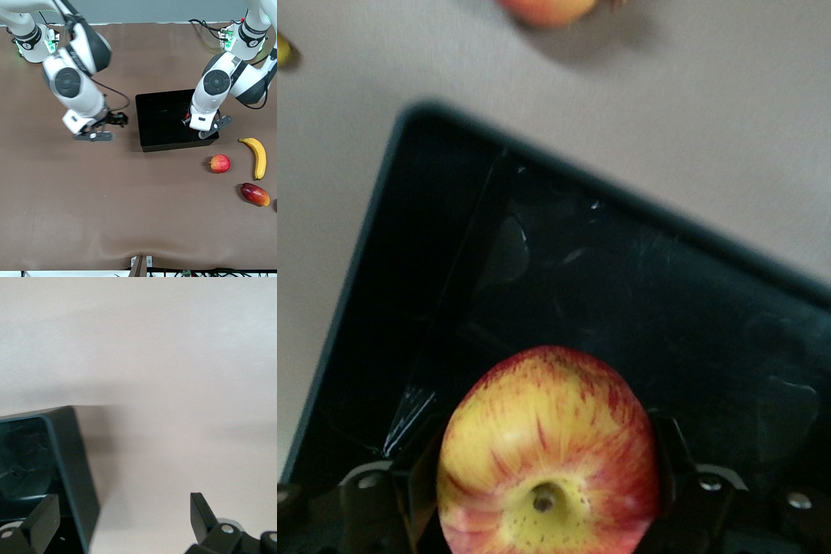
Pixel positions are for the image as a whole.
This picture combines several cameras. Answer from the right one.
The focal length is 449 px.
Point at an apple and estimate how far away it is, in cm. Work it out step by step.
Position in the image: (546, 457)
Opposite edges: (440, 449), (656, 449)
Size in the image = 656 - 440 = 216 px
Real size ≈ 6.4 cm
Distance = focal length · real size / size in the image = 449 · 6.4 / 216 = 13.3 cm
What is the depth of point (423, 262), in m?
0.23
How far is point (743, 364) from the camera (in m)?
0.26
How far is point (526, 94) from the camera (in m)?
0.24
